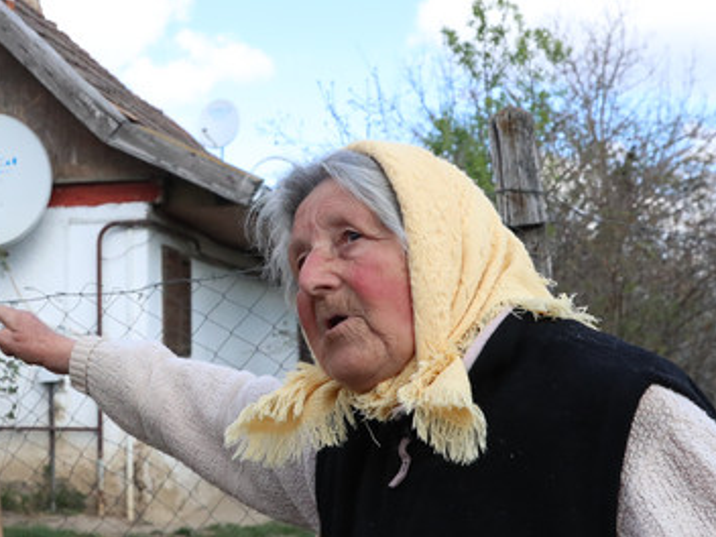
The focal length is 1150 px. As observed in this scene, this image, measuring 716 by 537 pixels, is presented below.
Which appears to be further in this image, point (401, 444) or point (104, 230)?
point (104, 230)

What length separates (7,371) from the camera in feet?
23.2

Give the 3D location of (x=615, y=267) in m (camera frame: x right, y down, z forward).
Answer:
(1.58, -0.01, 7.40)

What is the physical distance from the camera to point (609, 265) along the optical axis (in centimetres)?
743

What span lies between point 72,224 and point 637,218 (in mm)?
4491

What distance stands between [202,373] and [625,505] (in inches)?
40.3

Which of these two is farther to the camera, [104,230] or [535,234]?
[104,230]

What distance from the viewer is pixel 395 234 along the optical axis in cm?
178

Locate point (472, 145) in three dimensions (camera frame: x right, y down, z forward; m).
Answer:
(1.18, -1.28, 12.16)

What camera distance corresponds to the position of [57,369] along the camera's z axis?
2492mm

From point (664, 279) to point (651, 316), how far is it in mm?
400

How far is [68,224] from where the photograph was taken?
364 inches

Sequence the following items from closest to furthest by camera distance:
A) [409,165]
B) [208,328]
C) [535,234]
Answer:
[409,165] → [535,234] → [208,328]

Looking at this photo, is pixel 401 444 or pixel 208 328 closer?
pixel 401 444

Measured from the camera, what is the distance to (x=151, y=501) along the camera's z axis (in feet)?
28.2

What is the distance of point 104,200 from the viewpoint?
921 centimetres

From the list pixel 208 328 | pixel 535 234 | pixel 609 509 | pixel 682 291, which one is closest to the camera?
pixel 609 509

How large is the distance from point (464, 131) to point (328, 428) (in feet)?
35.5

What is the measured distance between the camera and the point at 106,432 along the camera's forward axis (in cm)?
883

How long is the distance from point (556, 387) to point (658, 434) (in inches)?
5.9

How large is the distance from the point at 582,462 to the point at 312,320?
1.68 feet

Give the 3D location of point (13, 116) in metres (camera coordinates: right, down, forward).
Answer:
(-2.82, -1.24, 9.17)

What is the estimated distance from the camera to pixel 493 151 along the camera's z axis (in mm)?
3706
